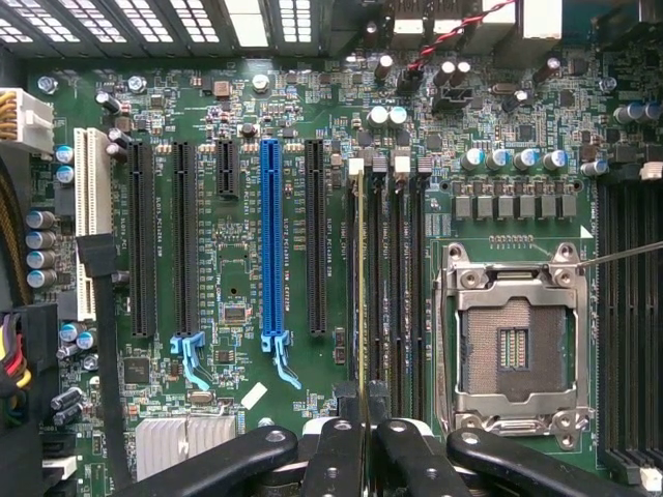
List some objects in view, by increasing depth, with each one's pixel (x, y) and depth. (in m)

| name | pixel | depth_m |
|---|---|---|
| red wire | [429, 51] | 0.172 |
| black flat cable | [96, 253] | 0.175 |
| white power connector | [34, 130] | 0.179 |
| white expansion slot | [92, 167] | 0.181 |
| silver finned heatsink | [162, 444] | 0.188 |
| blue expansion slot | [275, 339] | 0.188 |
| black expansion slot | [227, 156] | 0.189 |
| black memory slot | [374, 182] | 0.191 |
| black expansion slot | [314, 168] | 0.191 |
| black expansion slot | [141, 211] | 0.191 |
| black memory slot | [418, 184] | 0.193 |
| black expansion slot | [184, 211] | 0.193 |
| black memory slot | [351, 283] | 0.197 |
| black memory slot | [399, 400] | 0.197 |
| green computer motherboard | [285, 230] | 0.198 |
| black expansion slot | [630, 342] | 0.202 |

